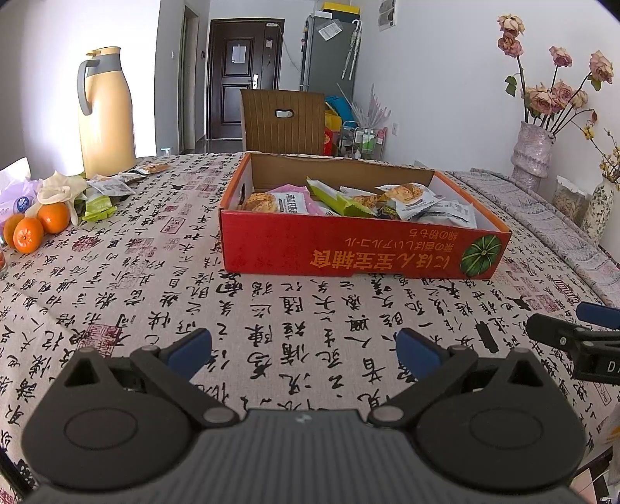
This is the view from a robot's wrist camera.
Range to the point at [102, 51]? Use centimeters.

Approximately 38.5 centimeters.

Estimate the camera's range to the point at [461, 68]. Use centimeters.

Approximately 102.8 centimeters.

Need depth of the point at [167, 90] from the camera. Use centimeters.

Approximately 238.9 centimeters.

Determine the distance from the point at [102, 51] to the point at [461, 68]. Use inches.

Approximately 56.8 inches.

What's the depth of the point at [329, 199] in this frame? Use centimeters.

Approximately 35.0 centimeters.

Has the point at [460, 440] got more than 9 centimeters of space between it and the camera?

No.

